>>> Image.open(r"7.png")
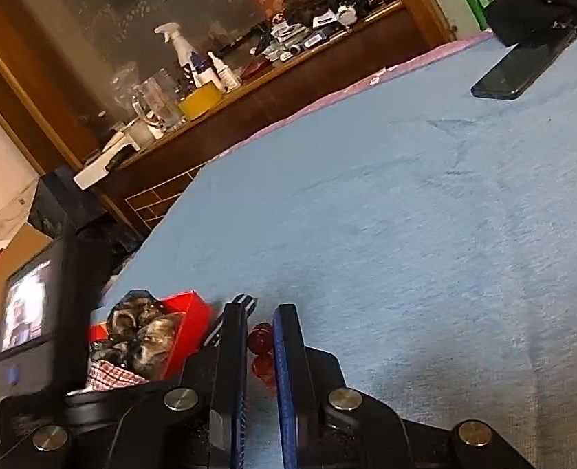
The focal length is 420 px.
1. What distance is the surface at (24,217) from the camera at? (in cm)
161.0 centimetres
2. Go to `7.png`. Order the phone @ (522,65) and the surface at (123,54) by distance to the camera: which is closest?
the phone @ (522,65)
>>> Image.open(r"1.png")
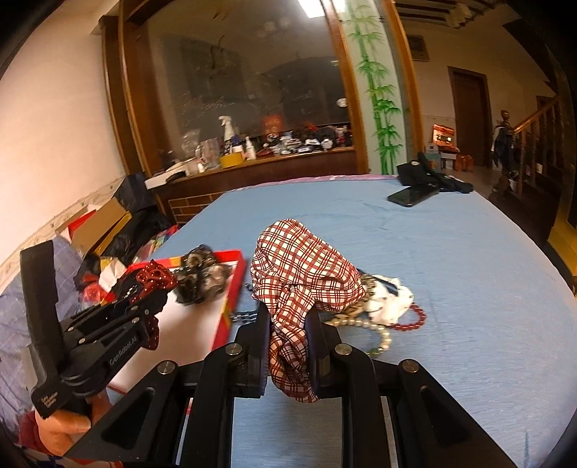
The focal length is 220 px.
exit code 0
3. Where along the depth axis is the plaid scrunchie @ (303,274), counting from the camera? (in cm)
12.0 centimetres
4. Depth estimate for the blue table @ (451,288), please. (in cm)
23.4 centimetres
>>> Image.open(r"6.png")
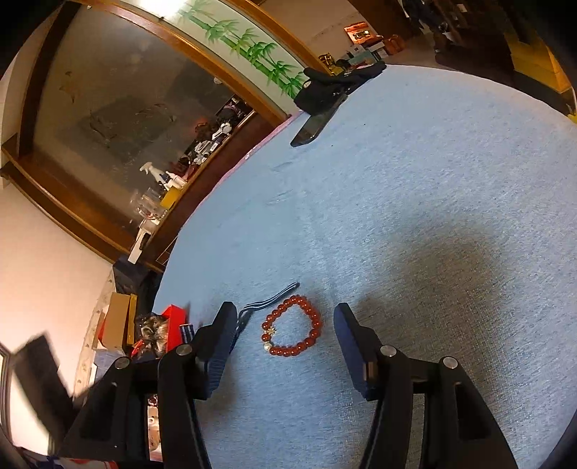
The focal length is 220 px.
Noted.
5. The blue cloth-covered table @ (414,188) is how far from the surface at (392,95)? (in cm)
22.9 centimetres
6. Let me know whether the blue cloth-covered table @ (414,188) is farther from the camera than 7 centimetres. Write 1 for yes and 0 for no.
1
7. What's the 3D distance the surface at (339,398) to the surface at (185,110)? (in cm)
106.0 centimetres
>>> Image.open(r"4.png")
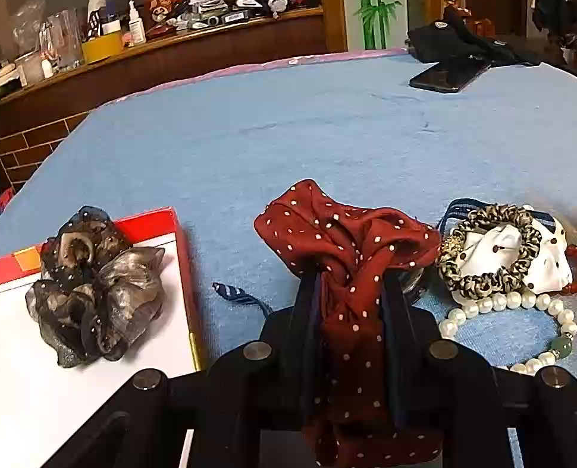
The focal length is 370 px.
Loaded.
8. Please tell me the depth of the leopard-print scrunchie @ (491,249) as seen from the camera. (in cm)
15.7 centimetres
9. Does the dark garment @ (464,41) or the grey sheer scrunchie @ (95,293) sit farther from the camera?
the dark garment
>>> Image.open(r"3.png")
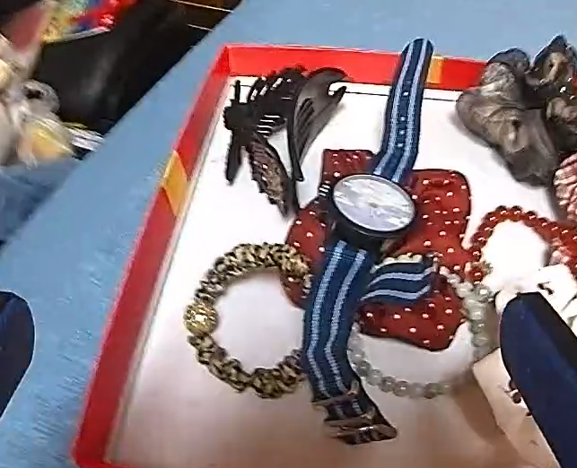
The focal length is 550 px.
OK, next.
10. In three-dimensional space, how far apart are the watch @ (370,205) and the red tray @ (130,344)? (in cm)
11.1 centimetres
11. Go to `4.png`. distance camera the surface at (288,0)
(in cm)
71.4 centimetres
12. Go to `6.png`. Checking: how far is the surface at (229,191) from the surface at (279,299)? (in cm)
42.5 centimetres
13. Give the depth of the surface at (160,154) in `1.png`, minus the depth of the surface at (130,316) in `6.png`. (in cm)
20.0 centimetres
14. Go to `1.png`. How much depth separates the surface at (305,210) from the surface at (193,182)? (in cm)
52.2 centimetres
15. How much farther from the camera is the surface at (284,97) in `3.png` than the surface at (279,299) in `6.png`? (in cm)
6.3 centimetres
